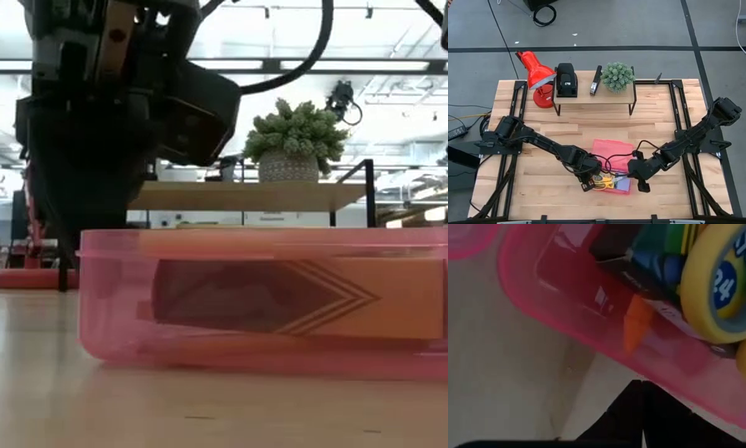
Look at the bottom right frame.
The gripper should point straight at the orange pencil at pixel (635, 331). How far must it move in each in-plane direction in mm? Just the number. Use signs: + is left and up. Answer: [3, 22]
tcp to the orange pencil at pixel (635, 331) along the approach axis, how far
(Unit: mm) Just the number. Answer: 20
